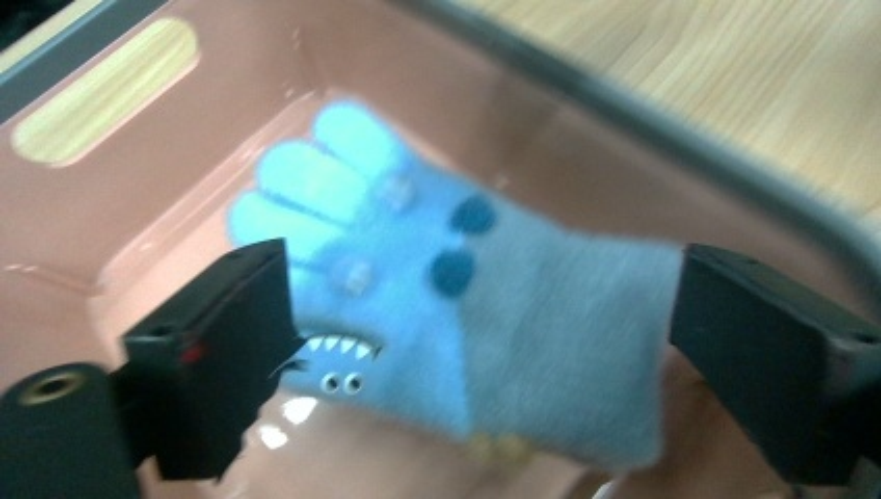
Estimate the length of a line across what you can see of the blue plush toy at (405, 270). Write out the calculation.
True size ≈ 12.4 cm
Edges: (230, 218), (662, 346)
Size in pixels = sqrt((662 - 230)^2 + (346 - 218)^2) = 451 px
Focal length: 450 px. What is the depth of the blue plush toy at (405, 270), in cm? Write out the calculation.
Distance = focal length * true size / size in pixels = 450 * 12.4 / 451 = 12.4 cm
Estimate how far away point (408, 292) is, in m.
0.129
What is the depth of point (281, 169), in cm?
14.0
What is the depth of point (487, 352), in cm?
11.9
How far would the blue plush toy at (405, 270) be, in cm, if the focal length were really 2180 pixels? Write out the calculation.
Distance = focal length * true size / size in pixels = 2180 * 12.4 / 451 = 59.9 cm
